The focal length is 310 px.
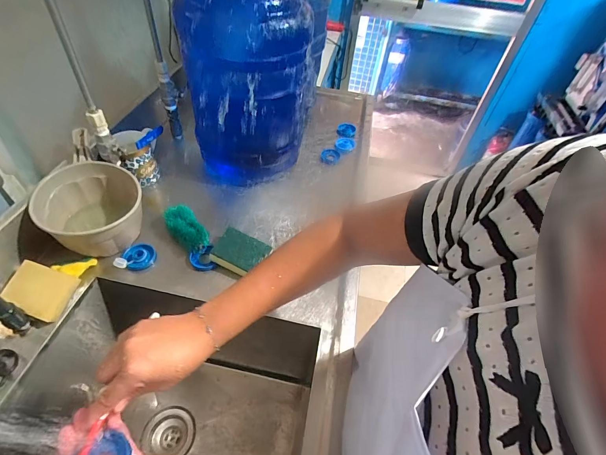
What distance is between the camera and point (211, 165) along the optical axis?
74.8 centimetres

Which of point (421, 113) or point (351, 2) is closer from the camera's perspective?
point (351, 2)

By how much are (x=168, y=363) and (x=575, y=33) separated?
214.0 centimetres

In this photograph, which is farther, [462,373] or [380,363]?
[380,363]

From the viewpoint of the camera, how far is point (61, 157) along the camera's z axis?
76.6cm

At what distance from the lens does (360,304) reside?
81.7 centimetres

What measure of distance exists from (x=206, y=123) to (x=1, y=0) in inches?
22.22

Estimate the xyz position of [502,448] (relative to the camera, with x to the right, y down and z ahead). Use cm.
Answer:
(11.7, 13.0, 18.5)

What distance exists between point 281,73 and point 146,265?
0.45 metres

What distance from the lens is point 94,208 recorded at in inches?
26.07

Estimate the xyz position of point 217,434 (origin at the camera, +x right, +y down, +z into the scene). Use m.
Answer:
(-0.198, 0.482, 0.731)

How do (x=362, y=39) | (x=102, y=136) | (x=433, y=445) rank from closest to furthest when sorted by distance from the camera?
1. (x=433, y=445)
2. (x=102, y=136)
3. (x=362, y=39)

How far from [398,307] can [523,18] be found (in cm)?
208.7

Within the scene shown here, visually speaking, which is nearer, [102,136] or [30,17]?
[102,136]

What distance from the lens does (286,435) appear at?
0.75 m

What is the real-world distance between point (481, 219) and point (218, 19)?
513mm

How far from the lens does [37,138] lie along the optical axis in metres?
0.72

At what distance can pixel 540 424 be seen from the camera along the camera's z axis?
17.4 cm

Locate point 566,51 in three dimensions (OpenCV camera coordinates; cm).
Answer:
(131.6, -87.9, 157.0)

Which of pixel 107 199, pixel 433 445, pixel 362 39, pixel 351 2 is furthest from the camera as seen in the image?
pixel 362 39

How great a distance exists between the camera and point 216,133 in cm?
65.9

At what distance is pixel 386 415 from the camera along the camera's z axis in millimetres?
272

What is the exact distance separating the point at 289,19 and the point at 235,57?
4.36 inches
